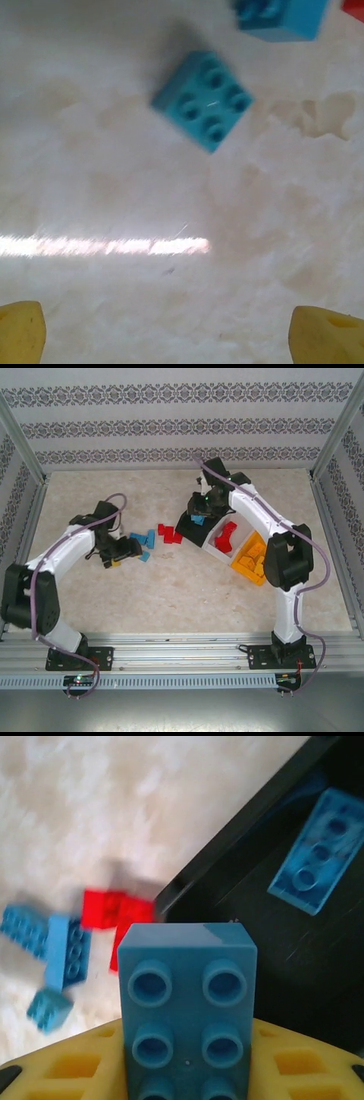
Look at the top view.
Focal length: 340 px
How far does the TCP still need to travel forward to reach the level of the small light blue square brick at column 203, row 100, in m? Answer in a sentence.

The forward offset of the small light blue square brick at column 203, row 100 from the gripper's fingertips along the approach axis is 0.077m.

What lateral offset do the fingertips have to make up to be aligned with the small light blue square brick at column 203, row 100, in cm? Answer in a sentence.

With respect to the gripper tips, the lateral displacement of the small light blue square brick at column 203, row 100 is 1.5cm right.

